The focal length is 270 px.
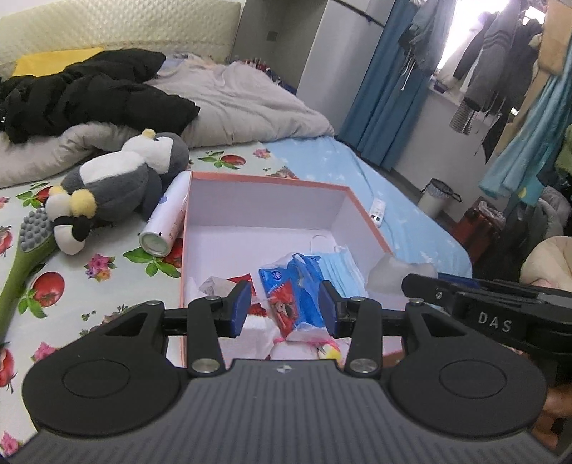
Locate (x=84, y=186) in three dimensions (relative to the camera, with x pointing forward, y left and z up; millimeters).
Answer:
(349, 334, 63)

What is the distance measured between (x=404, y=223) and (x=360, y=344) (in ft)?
2.326

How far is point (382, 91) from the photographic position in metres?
2.089

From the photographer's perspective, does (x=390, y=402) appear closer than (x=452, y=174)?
Yes

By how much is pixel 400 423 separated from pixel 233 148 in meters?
0.784

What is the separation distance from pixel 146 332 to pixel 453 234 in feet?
6.077

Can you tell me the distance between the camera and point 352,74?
2.009 meters

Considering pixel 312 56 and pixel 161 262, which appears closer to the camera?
pixel 161 262

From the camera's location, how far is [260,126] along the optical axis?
0.815m

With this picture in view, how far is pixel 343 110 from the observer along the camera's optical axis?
7.502 ft

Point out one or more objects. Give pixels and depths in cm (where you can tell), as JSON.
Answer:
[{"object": "blue face mask", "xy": [340, 268], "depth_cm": 49.4}, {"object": "pink-rimmed white box", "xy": [265, 200], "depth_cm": 49.0}, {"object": "green brush", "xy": [25, 250]}, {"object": "black jacket", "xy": [89, 93], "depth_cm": 46.0}, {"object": "white spray can", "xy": [166, 218], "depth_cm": 41.6}]

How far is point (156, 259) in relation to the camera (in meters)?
0.413

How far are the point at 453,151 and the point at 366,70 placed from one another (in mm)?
1054

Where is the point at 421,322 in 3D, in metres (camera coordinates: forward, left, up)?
(0.077, -0.046, -0.033)

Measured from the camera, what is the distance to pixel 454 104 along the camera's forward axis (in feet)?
5.554

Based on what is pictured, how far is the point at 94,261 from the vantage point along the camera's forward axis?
14.15 inches

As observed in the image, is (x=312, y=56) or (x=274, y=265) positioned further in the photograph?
(x=312, y=56)

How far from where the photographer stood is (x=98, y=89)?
0.465 metres
